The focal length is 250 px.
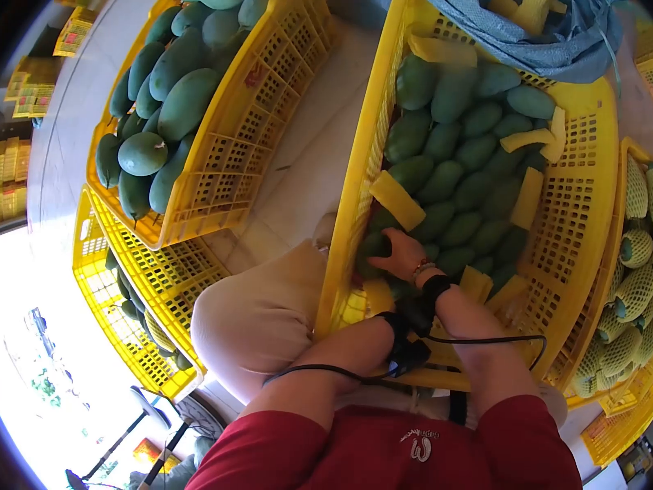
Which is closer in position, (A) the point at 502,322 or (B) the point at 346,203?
(B) the point at 346,203

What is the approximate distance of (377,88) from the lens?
24.4 centimetres

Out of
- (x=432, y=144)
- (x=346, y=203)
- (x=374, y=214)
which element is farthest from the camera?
(x=374, y=214)

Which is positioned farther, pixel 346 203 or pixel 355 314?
pixel 355 314

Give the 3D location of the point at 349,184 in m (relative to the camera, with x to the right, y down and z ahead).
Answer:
(0.025, -0.068, 0.274)

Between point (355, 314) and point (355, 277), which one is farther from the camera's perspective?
point (355, 277)

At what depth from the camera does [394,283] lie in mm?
527

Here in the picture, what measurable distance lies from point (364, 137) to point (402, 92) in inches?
8.60

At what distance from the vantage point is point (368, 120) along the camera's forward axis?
0.253 meters

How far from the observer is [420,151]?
0.455 m

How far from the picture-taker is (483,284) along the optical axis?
447 millimetres

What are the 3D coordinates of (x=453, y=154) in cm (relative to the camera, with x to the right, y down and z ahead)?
(25.8, -18.7, 44.3)

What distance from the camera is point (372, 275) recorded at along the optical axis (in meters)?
0.572

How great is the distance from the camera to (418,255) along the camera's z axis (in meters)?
0.427

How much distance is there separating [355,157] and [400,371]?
0.280m

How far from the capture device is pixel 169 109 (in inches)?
11.56

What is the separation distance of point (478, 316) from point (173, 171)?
49.0cm

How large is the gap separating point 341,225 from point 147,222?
0.385 metres

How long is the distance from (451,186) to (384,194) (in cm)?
15.6

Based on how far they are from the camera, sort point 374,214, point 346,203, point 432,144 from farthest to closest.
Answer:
point 374,214
point 432,144
point 346,203

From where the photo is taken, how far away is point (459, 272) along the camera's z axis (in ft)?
1.636

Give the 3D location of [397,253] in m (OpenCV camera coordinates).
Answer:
(0.125, 0.015, 0.433)

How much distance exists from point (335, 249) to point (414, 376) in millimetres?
210
